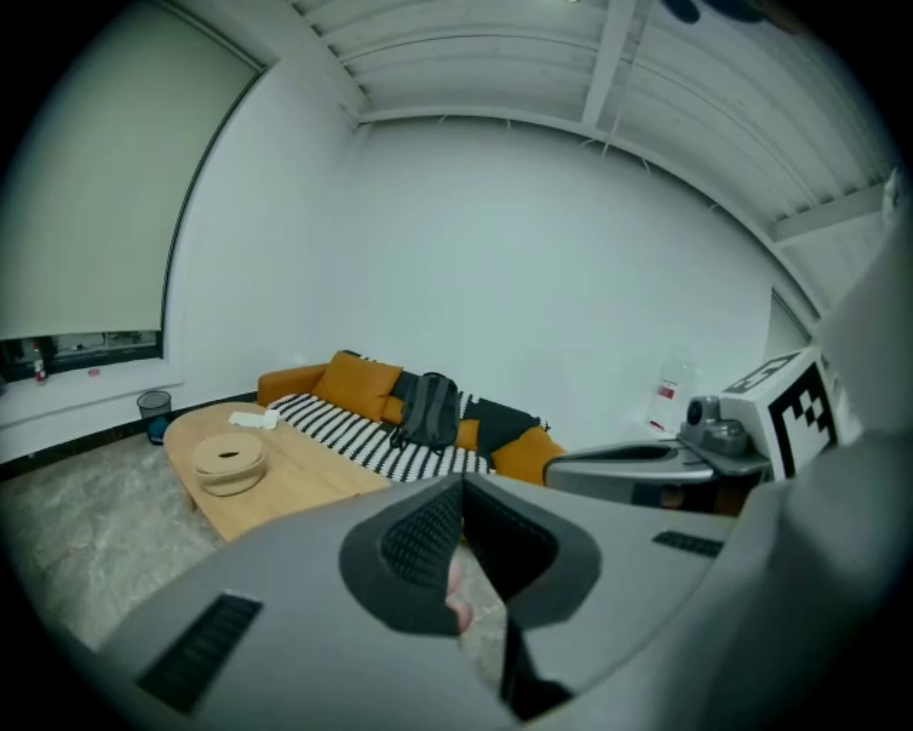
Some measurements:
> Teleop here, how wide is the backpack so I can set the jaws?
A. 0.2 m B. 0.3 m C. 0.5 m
B
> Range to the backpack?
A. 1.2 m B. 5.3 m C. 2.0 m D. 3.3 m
A
